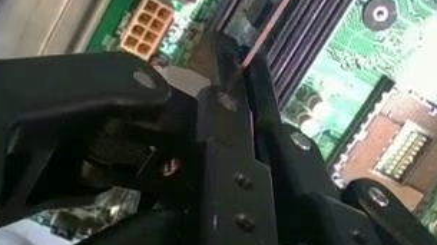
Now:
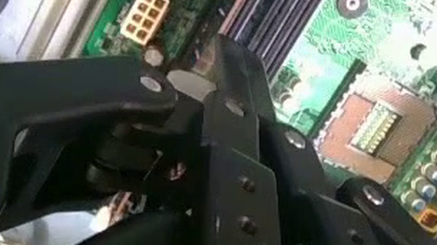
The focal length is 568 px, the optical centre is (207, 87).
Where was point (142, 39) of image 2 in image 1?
[144, 53]
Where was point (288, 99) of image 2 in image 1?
[307, 120]
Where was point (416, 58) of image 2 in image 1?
out of view
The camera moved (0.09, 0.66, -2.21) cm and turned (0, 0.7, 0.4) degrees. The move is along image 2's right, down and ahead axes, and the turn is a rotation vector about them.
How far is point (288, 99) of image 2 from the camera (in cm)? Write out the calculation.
Match in image 1: (307, 120)
Lens distortion: small
With the camera's turn undone = (307, 120) rotated by (0, -0.7, -0.4) degrees = (300, 119)
Disparity in y = 119 - 99 = 20 px
Pixels from centre = 119 - 87 = 32 px
Depth = (focal length * move down - pixels from centre * move ahead) / disparity = (568 * 0.66 - 32 * (-2.21)) / 20 = (374.88 - (-70.72)) / 20 = 445.6 / 20 = 22.3 cm
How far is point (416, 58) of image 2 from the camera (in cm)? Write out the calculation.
Match in image 1: out of view, so can't triangulate
Depth by eye: about 22.2 cm
